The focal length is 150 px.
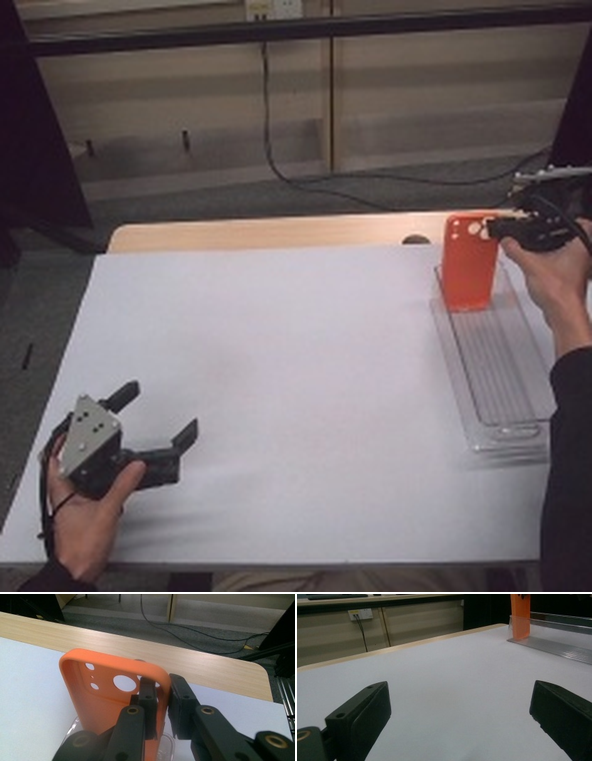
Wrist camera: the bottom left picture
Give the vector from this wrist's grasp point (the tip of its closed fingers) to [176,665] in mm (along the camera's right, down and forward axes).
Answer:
(51, -29, 198)

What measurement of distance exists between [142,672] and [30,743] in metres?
0.23

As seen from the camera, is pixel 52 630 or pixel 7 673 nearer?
pixel 7 673

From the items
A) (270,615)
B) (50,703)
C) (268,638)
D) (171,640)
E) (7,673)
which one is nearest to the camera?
(50,703)

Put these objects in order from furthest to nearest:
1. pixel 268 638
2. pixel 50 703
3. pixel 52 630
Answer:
pixel 268 638
pixel 52 630
pixel 50 703

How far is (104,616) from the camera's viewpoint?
1.55m

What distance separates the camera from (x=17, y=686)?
0.839 feet

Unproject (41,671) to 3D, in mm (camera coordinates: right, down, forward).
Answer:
(-192, -10, 273)

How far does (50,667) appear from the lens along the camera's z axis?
0.28 m

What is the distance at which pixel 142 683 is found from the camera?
8.3 centimetres

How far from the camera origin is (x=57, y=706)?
23.4 centimetres

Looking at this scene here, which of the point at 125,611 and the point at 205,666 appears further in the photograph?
the point at 125,611

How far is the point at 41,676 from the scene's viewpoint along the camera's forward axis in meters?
0.27

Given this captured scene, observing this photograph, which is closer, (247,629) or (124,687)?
(124,687)

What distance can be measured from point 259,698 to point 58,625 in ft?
1.56

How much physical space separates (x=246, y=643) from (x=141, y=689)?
1530mm

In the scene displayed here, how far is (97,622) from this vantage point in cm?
151.0

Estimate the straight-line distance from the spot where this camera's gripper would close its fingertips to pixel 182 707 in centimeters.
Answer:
4.1

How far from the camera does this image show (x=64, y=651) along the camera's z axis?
0.34 metres

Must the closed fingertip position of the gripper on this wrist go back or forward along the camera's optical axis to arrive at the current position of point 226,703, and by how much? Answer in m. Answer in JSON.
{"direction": "forward", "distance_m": 0.124}

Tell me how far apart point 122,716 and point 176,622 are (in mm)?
1540

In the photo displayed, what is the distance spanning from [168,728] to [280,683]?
1251 millimetres

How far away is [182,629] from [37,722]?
54.90 inches

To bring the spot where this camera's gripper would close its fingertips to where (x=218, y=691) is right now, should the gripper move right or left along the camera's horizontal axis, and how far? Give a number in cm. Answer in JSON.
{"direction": "right", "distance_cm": 10.9}

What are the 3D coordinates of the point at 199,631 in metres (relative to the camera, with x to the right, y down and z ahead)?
(0.484, -0.420, 1.399)

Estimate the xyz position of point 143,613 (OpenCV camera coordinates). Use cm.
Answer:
(-3.6, -65.3, 155.5)

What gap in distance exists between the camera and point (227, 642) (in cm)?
131.6
